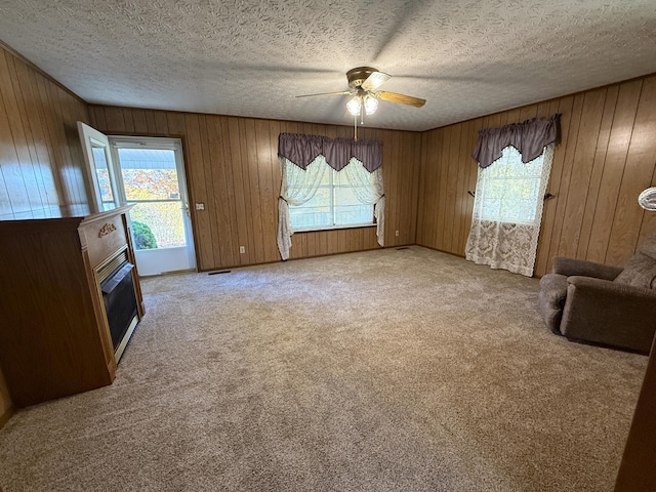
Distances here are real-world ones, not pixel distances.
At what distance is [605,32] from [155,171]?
16.0ft

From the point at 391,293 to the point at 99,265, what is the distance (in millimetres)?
2808

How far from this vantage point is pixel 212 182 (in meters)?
4.07

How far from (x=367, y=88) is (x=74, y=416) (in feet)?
10.3

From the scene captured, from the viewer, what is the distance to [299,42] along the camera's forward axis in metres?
1.98

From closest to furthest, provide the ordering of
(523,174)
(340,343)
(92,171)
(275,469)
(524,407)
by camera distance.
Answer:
(275,469)
(524,407)
(340,343)
(92,171)
(523,174)

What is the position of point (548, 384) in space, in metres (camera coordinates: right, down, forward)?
(1.48, 0.93, 1.81)

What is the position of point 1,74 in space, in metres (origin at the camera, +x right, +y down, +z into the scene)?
(-2.29, -1.21, 1.91)

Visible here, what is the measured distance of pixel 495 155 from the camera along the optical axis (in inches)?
158

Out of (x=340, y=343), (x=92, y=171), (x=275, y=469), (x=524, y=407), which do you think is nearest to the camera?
(x=275, y=469)

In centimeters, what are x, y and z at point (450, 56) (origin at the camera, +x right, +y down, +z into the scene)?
(100, -154, 221)

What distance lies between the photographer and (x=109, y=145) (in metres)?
3.45

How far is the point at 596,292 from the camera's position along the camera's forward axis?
7.07 feet

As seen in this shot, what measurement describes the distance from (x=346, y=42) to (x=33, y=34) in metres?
2.12

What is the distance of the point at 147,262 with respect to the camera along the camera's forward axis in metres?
4.04

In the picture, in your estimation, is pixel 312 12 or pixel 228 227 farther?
pixel 228 227

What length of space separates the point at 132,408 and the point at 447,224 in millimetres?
5010

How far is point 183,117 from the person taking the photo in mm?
3781

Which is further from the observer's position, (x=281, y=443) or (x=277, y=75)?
(x=277, y=75)

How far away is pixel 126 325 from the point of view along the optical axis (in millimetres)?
2381

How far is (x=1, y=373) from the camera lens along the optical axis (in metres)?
1.62

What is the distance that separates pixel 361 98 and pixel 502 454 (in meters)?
2.71

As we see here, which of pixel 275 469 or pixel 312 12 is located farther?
pixel 312 12
